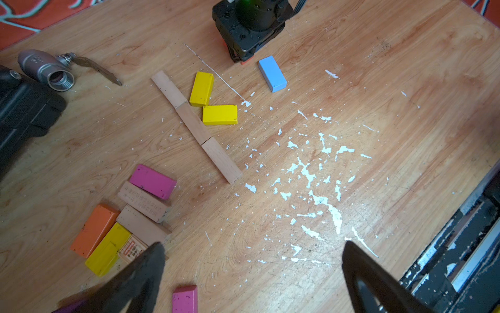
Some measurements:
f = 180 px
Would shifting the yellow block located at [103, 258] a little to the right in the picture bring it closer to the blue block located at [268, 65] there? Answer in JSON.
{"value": "yes"}
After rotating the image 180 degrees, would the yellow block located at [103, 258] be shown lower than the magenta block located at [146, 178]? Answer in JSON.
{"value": "no"}
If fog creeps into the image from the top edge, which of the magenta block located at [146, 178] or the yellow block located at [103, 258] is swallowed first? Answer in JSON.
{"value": "the magenta block"}
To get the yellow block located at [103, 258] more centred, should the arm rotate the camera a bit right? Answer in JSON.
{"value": "no"}
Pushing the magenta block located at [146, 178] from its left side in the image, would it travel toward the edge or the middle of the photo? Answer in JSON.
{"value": "the middle"}
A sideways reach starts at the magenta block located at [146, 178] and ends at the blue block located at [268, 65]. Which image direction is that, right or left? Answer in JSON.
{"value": "right"}
